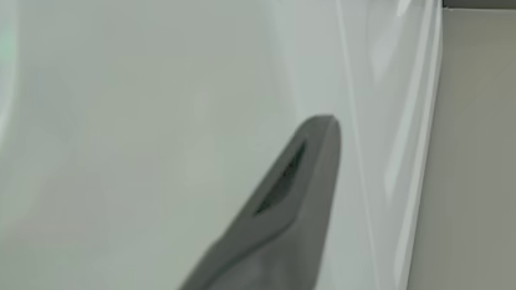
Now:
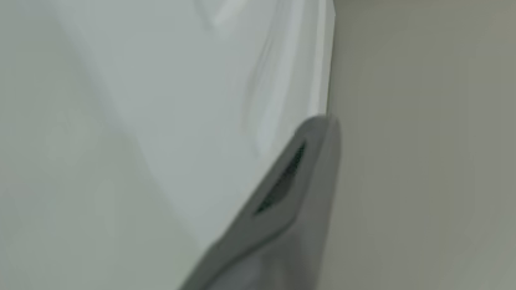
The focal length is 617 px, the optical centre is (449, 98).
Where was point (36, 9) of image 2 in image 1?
[255, 47]
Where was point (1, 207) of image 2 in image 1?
[160, 220]
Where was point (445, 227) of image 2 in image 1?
out of view
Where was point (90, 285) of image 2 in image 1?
out of view
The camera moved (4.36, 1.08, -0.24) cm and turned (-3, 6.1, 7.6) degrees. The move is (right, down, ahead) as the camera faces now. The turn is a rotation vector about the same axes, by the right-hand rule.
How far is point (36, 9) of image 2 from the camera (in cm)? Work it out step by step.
Match in image 1: (255, 47)
Lens distortion: small
Without the rotation = (255, 47) rotated by (3, -6.1, -7.6) degrees = (171, 43)
Disparity in x = 171 − 36 = 135 px
Pixels from centre = 171 − 449 = -278 px
Depth = (focal length × move right − pixels from centre × move ahead) / disparity = (617 × 4.36 − (-278) × (-0.24)) / 135 = (2690.12 − 66.72) / 135 = 2623.4 / 135 = 19.4 cm
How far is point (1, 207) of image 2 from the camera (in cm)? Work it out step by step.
Match in image 1: (160, 220)
Lens distortion: too large to triangulate
Depth by eye ≈ 25.3 cm
